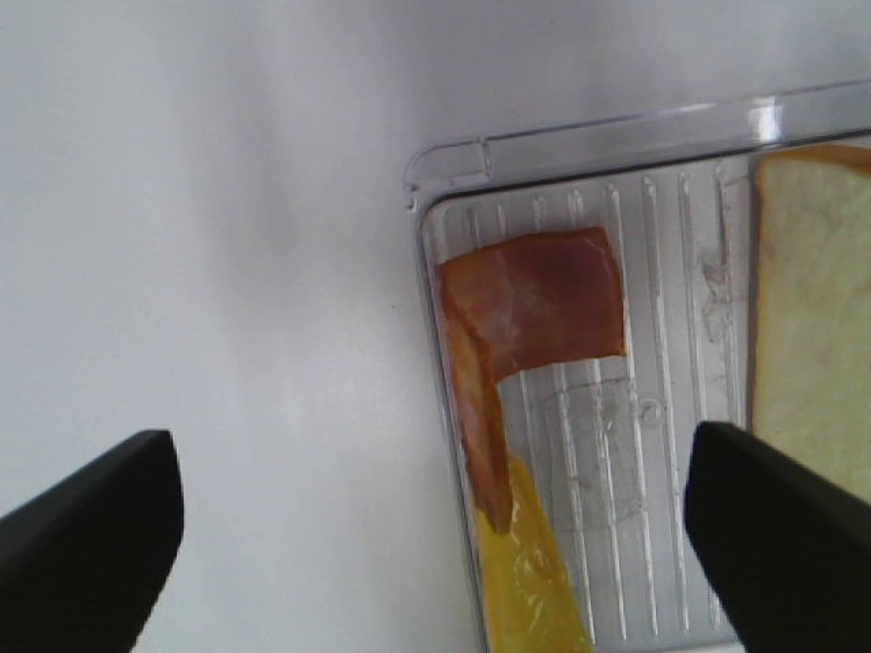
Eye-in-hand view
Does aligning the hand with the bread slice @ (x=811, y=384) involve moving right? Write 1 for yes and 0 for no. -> 1
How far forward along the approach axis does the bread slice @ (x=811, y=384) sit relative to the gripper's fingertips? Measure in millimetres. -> 67mm.
